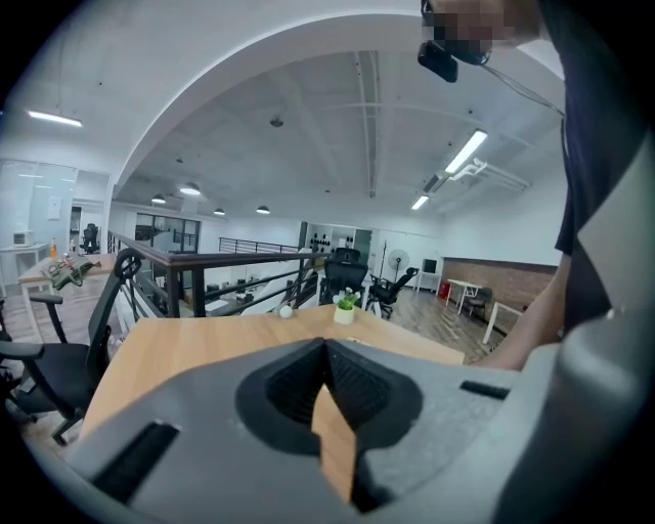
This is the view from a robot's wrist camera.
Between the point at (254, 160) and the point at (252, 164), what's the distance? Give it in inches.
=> about 9.4 in
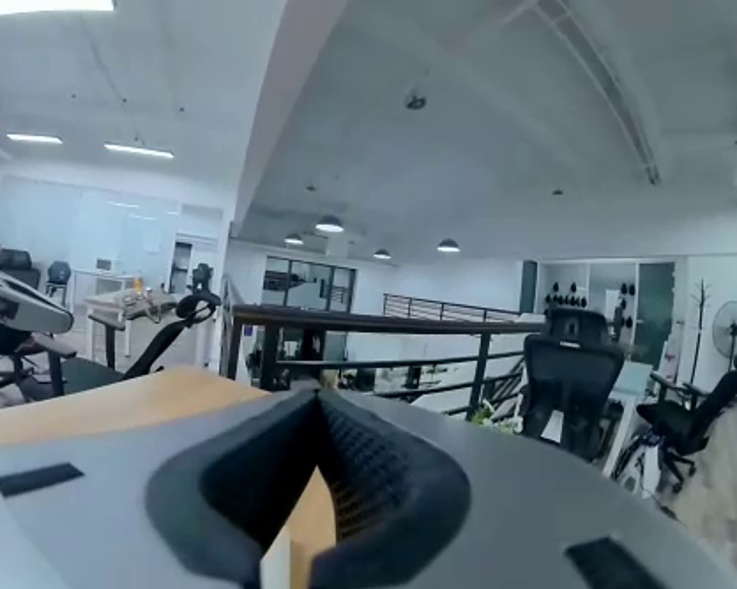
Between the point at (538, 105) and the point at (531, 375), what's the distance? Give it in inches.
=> about 120.8 in
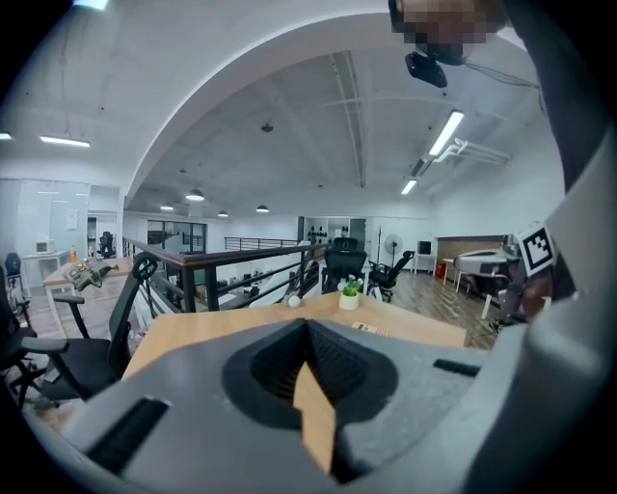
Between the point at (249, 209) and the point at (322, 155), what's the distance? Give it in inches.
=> about 149.7 in
